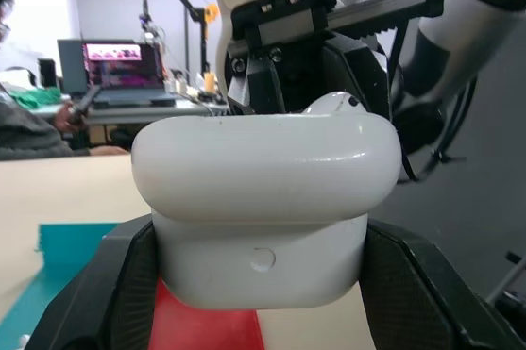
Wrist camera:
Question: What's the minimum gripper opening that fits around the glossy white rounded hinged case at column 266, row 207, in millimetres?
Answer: In reality, the glossy white rounded hinged case at column 266, row 207 is 54 millimetres wide.

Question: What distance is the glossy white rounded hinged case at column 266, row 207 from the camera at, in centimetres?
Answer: The distance between the lens and the glossy white rounded hinged case at column 266, row 207 is 7.4 centimetres.

